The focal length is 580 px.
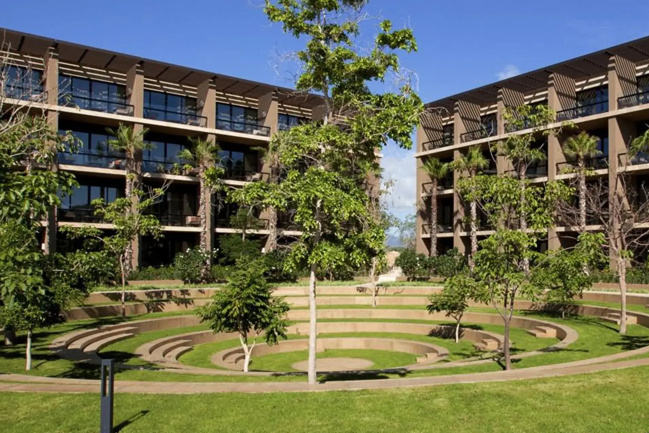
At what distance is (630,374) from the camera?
34.4ft

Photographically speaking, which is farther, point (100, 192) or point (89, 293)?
point (100, 192)

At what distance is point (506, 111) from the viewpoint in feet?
113

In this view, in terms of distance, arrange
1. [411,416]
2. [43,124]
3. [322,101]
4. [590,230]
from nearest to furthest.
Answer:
[411,416] → [43,124] → [322,101] → [590,230]

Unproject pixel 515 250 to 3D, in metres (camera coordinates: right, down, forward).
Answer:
(4.58, 0.81, 13.54)

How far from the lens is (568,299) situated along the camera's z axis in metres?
21.5

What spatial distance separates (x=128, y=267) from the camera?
3763 centimetres

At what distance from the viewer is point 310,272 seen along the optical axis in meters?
12.6

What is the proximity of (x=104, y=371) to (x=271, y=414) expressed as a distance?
236 cm

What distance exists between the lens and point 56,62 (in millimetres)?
39010

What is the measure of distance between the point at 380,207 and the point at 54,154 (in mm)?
25725

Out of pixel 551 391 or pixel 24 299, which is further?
pixel 24 299

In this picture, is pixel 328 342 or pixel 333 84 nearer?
pixel 333 84

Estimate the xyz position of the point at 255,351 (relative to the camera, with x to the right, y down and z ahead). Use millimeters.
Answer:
(-2460, 4944, 22077)

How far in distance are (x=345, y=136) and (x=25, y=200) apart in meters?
5.96

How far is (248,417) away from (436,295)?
16458 mm

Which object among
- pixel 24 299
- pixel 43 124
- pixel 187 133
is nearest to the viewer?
pixel 24 299

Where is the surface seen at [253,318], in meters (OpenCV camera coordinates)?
(-1.97, 2.91, 17.22)

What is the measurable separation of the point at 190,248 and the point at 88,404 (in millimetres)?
33820

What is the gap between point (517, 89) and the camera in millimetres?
45881

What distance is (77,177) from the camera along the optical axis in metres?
42.1

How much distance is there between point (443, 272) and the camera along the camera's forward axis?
144ft

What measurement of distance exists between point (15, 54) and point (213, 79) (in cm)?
1290
